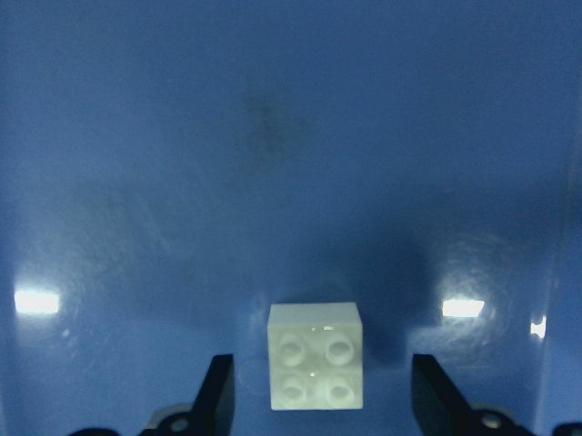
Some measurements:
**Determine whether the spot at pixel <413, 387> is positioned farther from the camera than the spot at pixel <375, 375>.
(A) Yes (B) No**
(B) No

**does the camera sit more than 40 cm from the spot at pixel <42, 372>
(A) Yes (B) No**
(B) No

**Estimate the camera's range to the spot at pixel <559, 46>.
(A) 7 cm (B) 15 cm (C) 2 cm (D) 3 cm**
(B) 15 cm

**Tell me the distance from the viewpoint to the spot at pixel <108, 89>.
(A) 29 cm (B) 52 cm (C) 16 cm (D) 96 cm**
(C) 16 cm

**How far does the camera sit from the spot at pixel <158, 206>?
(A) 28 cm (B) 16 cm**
(B) 16 cm

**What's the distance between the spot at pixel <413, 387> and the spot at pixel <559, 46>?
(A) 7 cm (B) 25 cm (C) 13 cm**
(C) 13 cm

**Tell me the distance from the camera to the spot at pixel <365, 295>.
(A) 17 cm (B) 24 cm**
(A) 17 cm

